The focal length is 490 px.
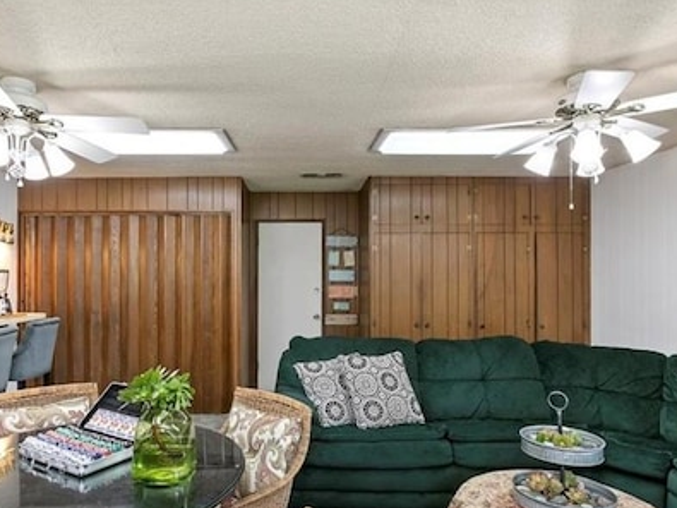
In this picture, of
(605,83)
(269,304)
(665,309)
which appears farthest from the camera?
(269,304)

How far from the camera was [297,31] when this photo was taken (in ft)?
6.54

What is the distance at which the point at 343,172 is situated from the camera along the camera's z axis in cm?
473

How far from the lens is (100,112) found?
9.17 feet

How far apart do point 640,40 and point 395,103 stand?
1148 mm

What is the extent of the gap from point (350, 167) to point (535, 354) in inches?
85.3

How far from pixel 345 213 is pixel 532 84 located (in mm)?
3372

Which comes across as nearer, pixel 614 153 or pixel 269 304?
pixel 614 153

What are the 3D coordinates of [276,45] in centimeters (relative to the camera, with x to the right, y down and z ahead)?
(-27, -89, 210)

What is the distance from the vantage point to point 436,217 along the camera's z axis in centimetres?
500

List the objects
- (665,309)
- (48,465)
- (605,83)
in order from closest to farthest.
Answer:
1. (48,465)
2. (605,83)
3. (665,309)

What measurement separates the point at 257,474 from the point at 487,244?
3.71 metres

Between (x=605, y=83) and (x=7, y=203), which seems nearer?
(x=605, y=83)

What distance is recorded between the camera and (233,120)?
122 inches

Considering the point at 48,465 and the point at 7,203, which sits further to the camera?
the point at 7,203

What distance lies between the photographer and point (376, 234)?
493cm

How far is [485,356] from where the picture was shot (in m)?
3.65

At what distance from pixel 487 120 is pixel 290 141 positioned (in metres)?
1.34

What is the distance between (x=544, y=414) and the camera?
11.2ft

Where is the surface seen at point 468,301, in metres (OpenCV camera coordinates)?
(1.26, 0.47, 5.00)

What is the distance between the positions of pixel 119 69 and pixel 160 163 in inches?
77.1

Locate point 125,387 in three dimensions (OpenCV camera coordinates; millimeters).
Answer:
(-810, 505, 1770)

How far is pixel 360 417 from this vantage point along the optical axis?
3.11 m
